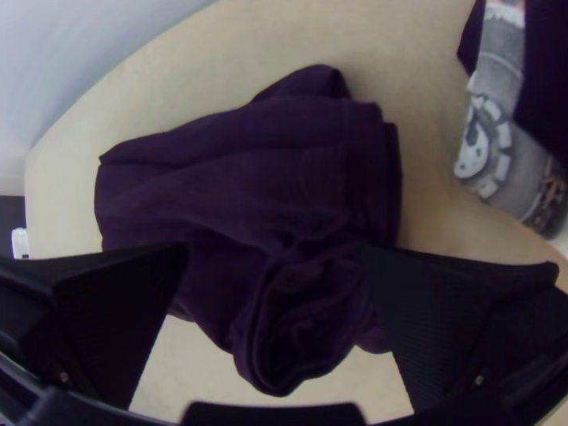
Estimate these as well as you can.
Q1. please estimate depth for the spot at (x=196, y=46)
A1. The distance between the lens and the spot at (x=196, y=46) is 220 millimeters.

Q2. The spot at (x=87, y=286) vs the spot at (x=312, y=80), which is nearer the lens?
A2. In the comparison between the spot at (x=87, y=286) and the spot at (x=312, y=80), the closer to the camera is the spot at (x=87, y=286).

Q3. Tell me which of the spot at (x=419, y=285) and the spot at (x=53, y=143) is more distant from the lens.
A3. Looking at the spot at (x=419, y=285) and the spot at (x=53, y=143), the one further back is the spot at (x=53, y=143).

